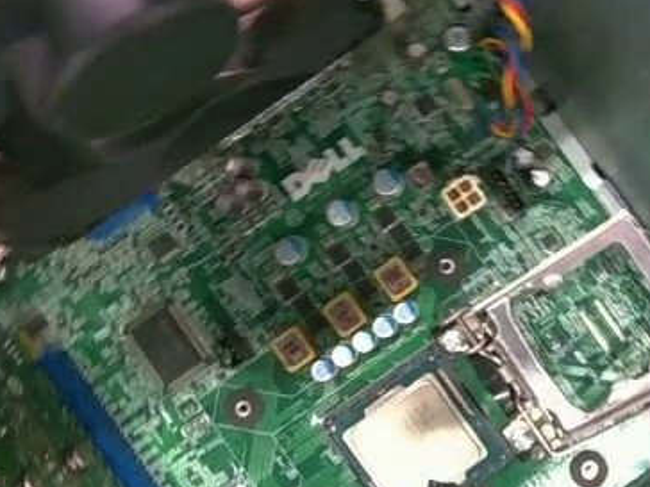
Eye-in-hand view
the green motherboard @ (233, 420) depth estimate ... 220 millimetres
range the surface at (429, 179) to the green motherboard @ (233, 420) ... 94 millimetres
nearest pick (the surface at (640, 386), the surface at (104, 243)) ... the surface at (640, 386)
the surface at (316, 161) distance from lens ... 220 millimetres
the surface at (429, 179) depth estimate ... 210 millimetres
